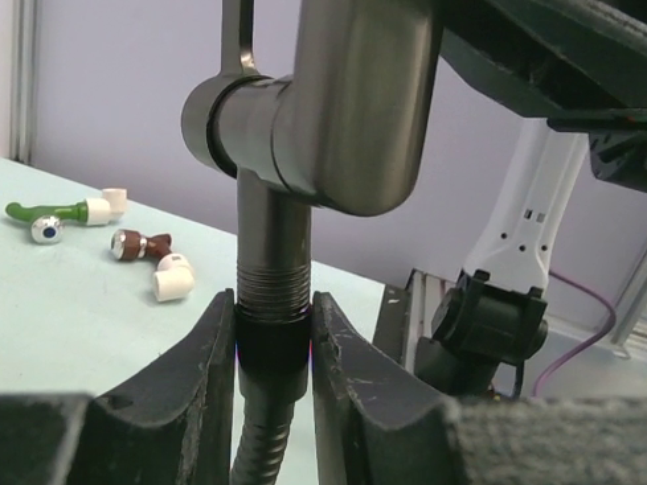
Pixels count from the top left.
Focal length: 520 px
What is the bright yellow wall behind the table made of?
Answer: The wall isn't yellow; it's pale lavender-grey.
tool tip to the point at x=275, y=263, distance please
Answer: ~24 mm.
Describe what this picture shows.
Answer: A gripper's two dark fingers hold a dark metallic faucet-like fixture above a pale table with green, brown and white pipe-like pieces on it, while a white and black robot arm stands in the background.
